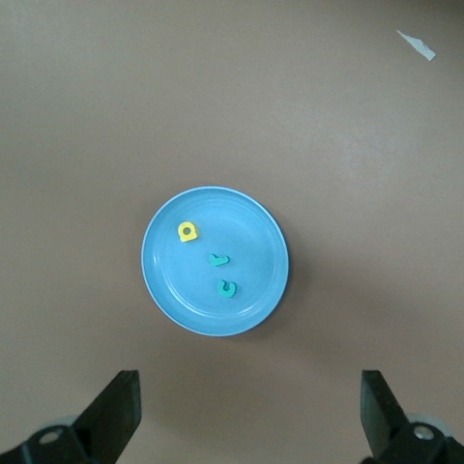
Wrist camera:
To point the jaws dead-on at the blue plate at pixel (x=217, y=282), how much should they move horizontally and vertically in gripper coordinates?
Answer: left by 6.9 centimetres; down by 3.2 centimetres
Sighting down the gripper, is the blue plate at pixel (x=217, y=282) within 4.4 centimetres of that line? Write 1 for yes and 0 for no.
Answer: 0
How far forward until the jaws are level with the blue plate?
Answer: 34.7 centimetres
